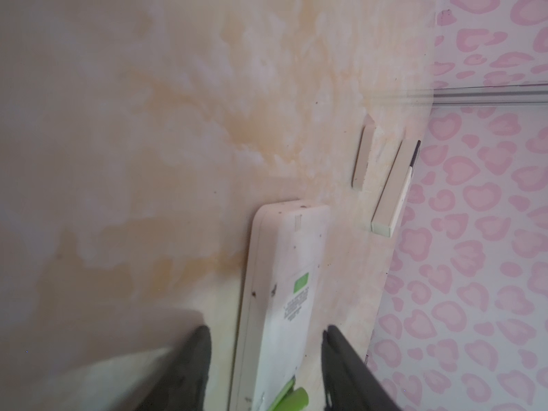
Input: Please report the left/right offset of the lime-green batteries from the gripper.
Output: 0.8 inches to the right
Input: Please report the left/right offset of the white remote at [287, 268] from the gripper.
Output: 0.4 inches to the right
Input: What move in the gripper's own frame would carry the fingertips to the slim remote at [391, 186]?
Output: 7.2 inches to the right, 1.4 inches down, 9.6 inches forward
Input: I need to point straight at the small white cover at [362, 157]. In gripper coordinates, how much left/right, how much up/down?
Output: 3.5 inches to the right, 1.3 inches up
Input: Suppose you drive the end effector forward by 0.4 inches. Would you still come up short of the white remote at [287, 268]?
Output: yep
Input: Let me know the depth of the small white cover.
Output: 8.0 inches
